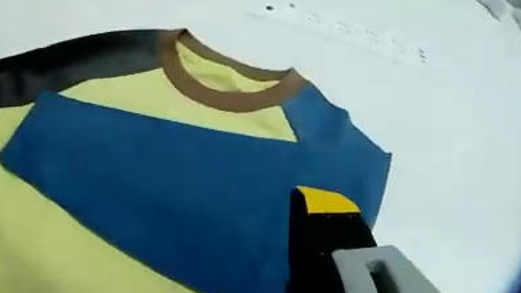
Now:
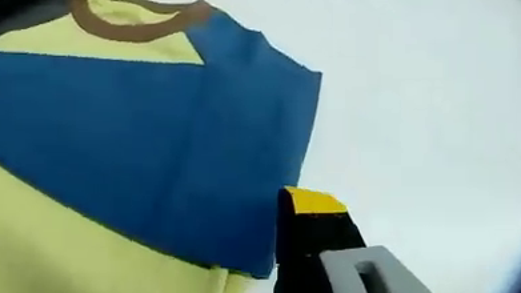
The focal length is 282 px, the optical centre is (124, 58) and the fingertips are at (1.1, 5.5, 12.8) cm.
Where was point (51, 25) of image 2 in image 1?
[139, 79]
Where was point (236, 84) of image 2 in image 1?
[322, 164]
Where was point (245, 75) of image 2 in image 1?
[331, 155]
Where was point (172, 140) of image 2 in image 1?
[267, 218]
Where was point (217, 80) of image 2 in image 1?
[306, 159]
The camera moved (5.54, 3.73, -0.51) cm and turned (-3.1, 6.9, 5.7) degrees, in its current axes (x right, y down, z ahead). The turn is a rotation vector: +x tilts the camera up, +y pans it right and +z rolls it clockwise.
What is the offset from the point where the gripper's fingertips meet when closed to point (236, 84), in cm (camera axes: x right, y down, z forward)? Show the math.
In image 1: (322, 164)
Lens distortion: too large to triangulate
Depth ≈ 18.4 cm
Right of the camera ≈ 7.7 cm
Down from the camera ≈ 1.8 cm
From the fingertips = (right, down, depth) − fingertips = (7.7, 1.8, 18.4) − (1.1, 5.5, 12.8) = (6.6, -3.7, 5.6) cm
Is that point where the fingertips would close? no
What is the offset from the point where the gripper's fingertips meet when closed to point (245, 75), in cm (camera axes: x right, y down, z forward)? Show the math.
In image 1: (331, 155)
Lens distortion: too large to triangulate
Depth ≈ 18.7 cm
Right of the camera ≈ 8.6 cm
Down from the camera ≈ 1.2 cm
From the fingertips = (right, down, depth) − fingertips = (8.6, 1.2, 18.7) − (1.1, 5.5, 12.8) = (7.5, -4.3, 5.9) cm
Is that point where the fingertips would close? no
